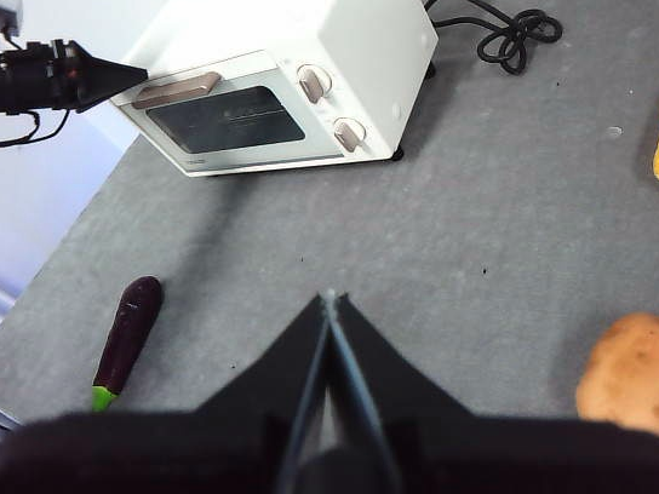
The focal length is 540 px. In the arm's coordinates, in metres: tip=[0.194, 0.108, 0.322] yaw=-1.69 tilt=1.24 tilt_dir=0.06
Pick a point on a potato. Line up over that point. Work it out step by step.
Potato: pixel (641, 382)
Spot straight below the gripper: below the image
Gap right in the image ≈ 0.078 m
Gap up in the image ≈ 0.087 m
Image right, in the arm's axes = (cos(yaw), sin(yaw)) = (cos(-1.69), sin(-1.69)) = (-0.119, -0.993)
Image up, in the arm's axes = (-sin(yaw), cos(yaw)) = (0.993, -0.119)
Move = gap right * image right + gap up * image up = 0.078 * (-0.119, -0.993) + 0.087 * (0.993, -0.119) = (0.077, -0.088) m
New position = tip + move = (0.194, 0.108) + (0.077, -0.088) = (0.271, 0.020) m
Distance to move = sqrt(0.077^2 + (-0.088)^2) = 0.117 m
Already lined up (within 0.02 m)? 0.117 >= 0.02, so no
